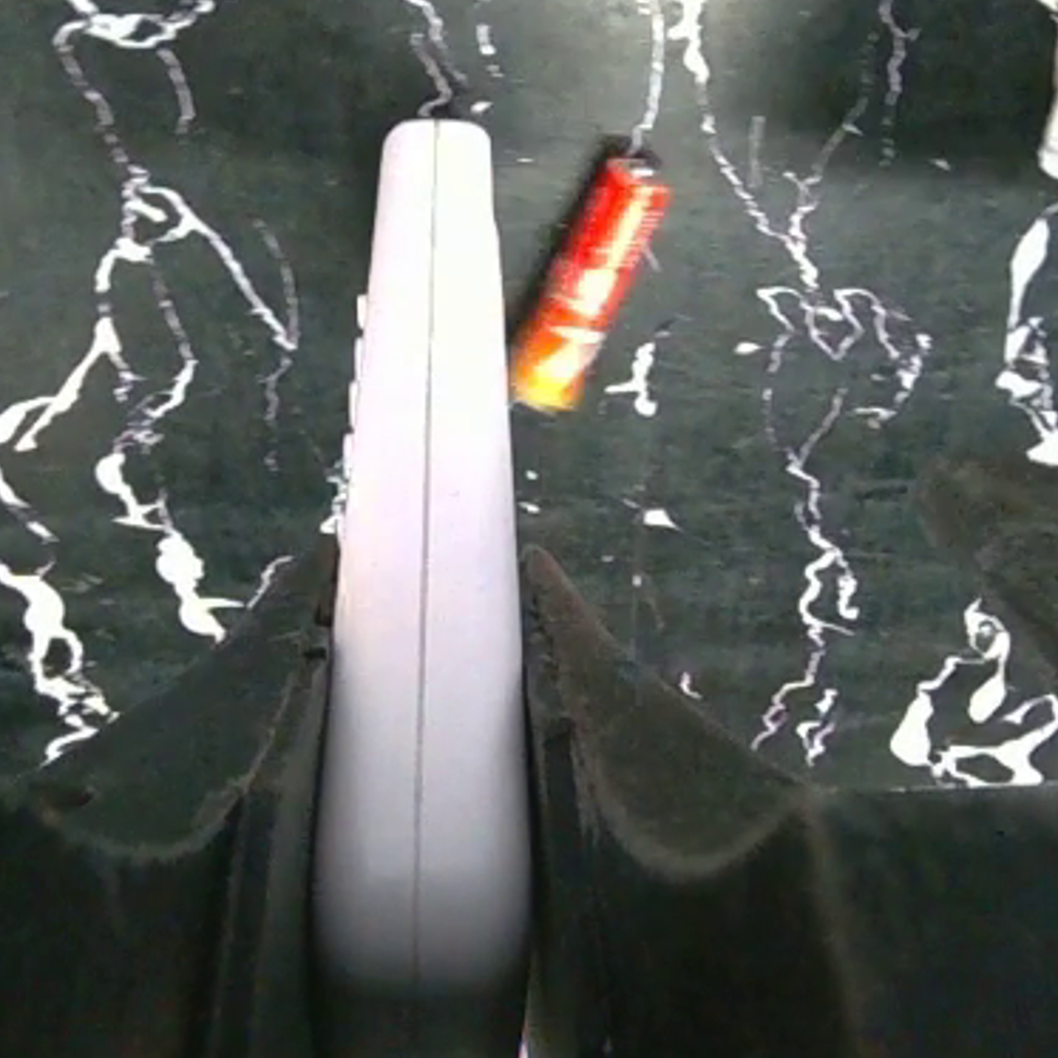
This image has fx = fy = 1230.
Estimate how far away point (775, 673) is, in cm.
27.4
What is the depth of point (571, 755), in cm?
8.7
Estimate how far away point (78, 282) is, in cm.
20.9
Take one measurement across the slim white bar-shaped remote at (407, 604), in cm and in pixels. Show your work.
True size ≈ 1.6 cm
Edges: (336, 604), (517, 604)
Size in the image = 517 − 336 = 181 px
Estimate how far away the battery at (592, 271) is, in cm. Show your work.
True size ≈ 4.6 cm
Edges: (531, 407), (643, 159)
Size in the image = √((643 − 531)² + (407 − 159)²) = 272 px
Depth = focal length × true size ÷ size in the image = 1230 × 4.6 ÷ 272 = 20.8 cm
